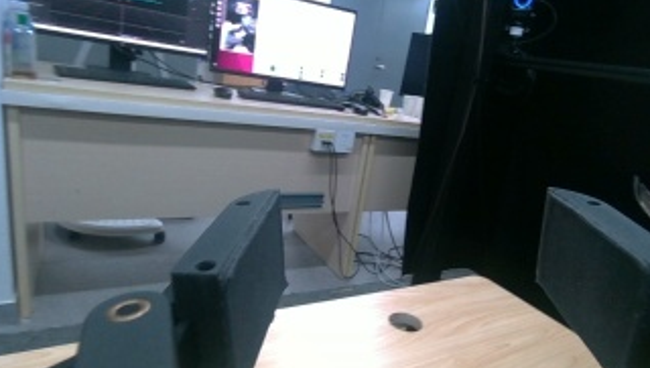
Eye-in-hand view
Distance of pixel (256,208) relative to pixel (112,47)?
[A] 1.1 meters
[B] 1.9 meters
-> B
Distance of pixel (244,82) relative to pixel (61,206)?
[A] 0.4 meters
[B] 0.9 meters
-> B
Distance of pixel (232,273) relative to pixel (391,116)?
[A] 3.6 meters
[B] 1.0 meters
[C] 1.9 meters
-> C
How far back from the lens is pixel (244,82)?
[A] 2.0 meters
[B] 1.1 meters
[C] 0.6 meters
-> A
